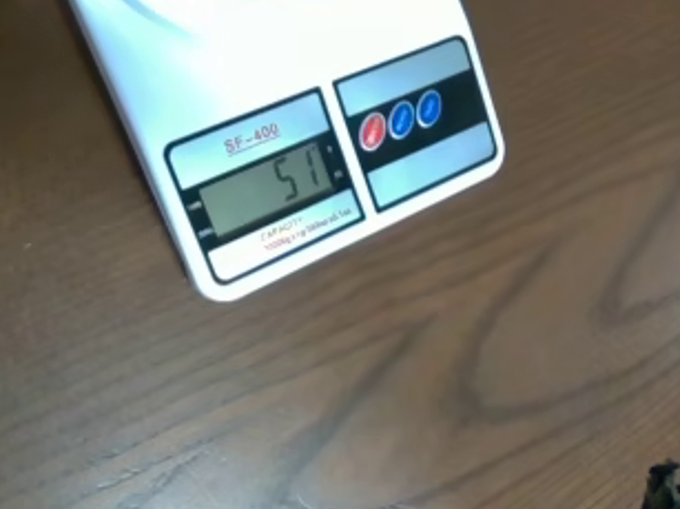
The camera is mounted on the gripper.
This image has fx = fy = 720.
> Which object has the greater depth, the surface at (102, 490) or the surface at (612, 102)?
The surface at (612, 102)
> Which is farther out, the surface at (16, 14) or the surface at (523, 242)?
The surface at (523, 242)
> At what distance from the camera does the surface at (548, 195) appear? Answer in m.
Approx. 0.352 metres
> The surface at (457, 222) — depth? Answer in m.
Approx. 0.328 metres
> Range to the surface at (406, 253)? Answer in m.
Approx. 0.316 metres
